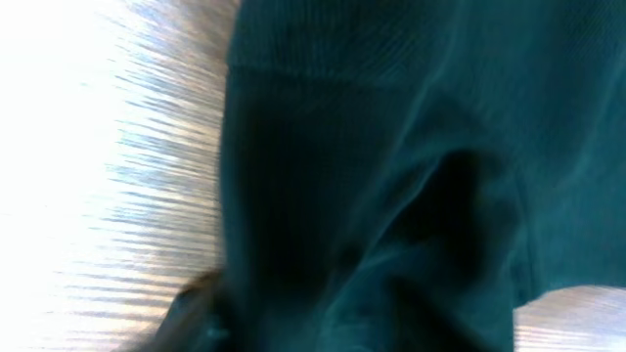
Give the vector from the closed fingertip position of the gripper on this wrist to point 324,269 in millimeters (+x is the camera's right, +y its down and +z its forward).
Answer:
(4, -3, 10)

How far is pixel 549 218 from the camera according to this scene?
0.144m

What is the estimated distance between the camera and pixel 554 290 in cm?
18.4

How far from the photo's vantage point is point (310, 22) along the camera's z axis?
71 mm

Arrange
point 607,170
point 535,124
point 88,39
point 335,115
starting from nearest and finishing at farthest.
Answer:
point 88,39, point 335,115, point 535,124, point 607,170

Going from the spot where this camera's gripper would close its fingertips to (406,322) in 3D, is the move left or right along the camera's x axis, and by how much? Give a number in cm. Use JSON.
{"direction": "right", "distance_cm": 2.2}

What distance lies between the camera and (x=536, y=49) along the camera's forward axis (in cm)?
9.5

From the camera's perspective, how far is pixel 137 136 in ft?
0.250

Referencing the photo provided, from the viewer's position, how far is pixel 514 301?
174 millimetres

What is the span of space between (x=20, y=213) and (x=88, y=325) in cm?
4.7

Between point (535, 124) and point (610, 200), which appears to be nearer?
point (535, 124)

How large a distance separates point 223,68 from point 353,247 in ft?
0.224

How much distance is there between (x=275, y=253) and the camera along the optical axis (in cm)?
9.9

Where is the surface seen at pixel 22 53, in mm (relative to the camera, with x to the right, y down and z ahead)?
(-57, -24, 62)

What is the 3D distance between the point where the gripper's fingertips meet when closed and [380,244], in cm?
3.2

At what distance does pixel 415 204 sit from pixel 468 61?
0.049 m

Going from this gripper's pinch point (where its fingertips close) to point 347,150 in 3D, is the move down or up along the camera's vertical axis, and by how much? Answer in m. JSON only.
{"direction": "up", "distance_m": 0.041}

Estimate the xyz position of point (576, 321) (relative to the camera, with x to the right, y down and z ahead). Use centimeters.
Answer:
(18.7, 10.2, 22.3)

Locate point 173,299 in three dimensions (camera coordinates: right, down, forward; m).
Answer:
(-0.048, 0.042, 0.107)

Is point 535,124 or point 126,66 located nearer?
point 126,66

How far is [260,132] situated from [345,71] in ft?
0.086

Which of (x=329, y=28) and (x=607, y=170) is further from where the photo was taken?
(x=607, y=170)

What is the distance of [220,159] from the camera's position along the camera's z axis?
0.278 ft

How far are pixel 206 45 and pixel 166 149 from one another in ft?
0.091

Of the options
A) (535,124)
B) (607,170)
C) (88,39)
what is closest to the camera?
(88,39)

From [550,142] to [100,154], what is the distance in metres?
0.146

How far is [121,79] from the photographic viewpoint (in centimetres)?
6.9
